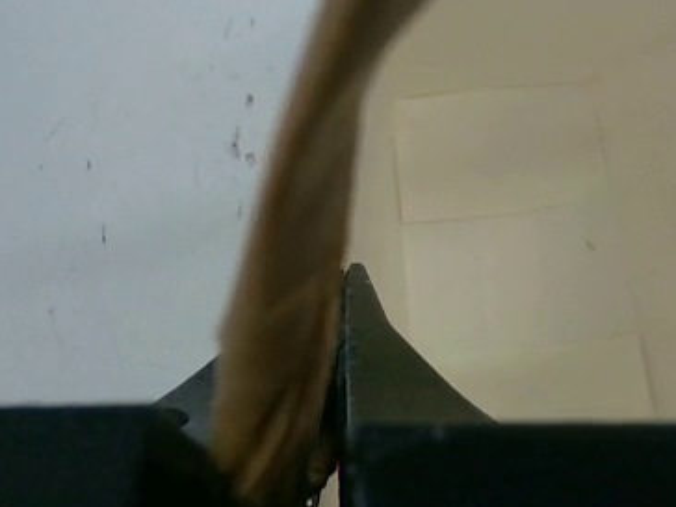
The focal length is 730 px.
### What's the camera's distance to the surface at (606, 272)?
The range from the camera to the surface at (606, 272) is 36.2 centimeters.

### What's the camera's distance to the surface at (60, 93)?
The range from the camera to the surface at (60, 93) is 46.7 centimeters.

### What's the camera's distance to the surface at (36, 285)?
The range from the camera to the surface at (36, 285) is 43.1 centimeters.

### What's the camera's distance to the surface at (212, 208)?
The range from the camera to the surface at (212, 208) is 41.8 centimeters.

### What's the camera's distance to the surface at (426, 199)?
The range from the camera to the surface at (426, 199) is 38.6 centimeters.

### What's the camera's distance to the surface at (38, 95)?
The range from the camera to the surface at (38, 95) is 47.0 centimeters.

### What's the distance to the surface at (545, 225) from the camera position?
The camera sees the surface at (545, 225) at a depth of 37.5 centimeters.

